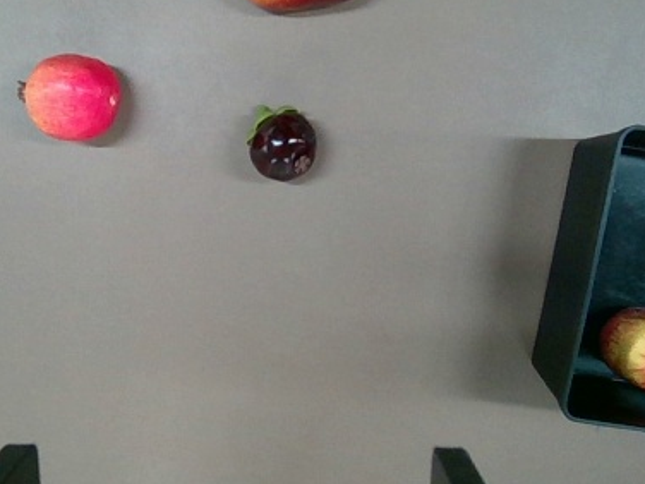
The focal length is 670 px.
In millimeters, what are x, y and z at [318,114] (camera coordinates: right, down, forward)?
(-5, -117, 609)

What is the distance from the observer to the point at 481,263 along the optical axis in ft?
2.094

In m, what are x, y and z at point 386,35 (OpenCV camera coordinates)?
(0.057, -0.187, 0.601)

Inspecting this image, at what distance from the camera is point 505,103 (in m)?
0.616

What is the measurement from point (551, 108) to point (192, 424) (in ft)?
1.487

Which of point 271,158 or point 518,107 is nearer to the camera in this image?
point 271,158

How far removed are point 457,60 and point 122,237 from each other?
1.148ft

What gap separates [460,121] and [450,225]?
0.097 metres

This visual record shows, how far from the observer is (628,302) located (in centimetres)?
64.9

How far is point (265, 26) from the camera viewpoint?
59.6 cm

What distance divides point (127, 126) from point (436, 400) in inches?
15.53

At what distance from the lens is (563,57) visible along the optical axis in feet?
2.006

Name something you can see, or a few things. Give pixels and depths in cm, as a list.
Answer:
- box [594, 260]: 53.7 cm

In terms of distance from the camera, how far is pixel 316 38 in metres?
0.599

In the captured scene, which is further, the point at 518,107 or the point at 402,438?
the point at 402,438

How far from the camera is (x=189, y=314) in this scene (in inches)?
24.96

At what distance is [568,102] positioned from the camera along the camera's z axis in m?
0.618
